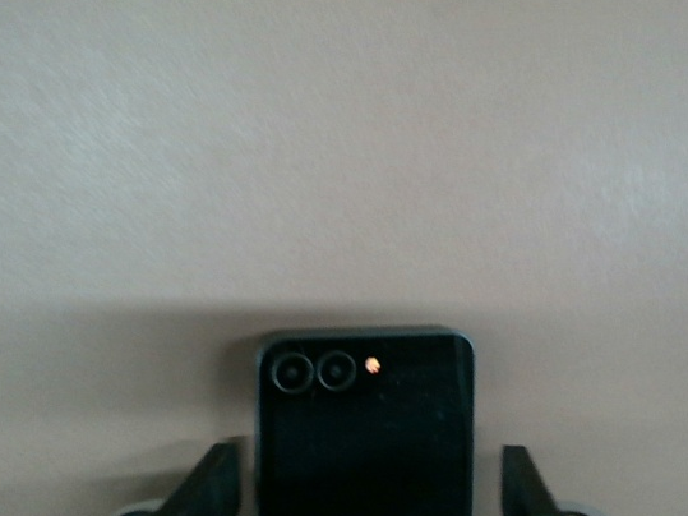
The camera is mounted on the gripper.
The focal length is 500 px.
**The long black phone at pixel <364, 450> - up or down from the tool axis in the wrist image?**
up

